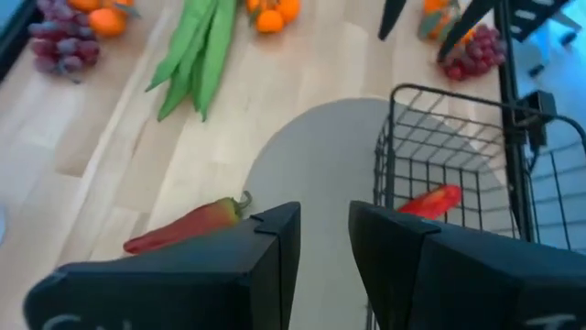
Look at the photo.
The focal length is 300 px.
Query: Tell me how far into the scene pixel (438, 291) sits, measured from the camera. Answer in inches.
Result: 2.3 inches or so.
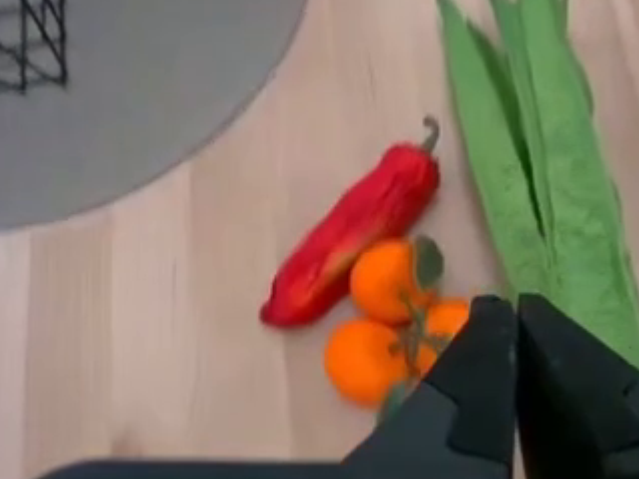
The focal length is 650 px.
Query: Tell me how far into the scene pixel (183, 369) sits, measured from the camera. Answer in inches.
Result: 14.0 inches or so.
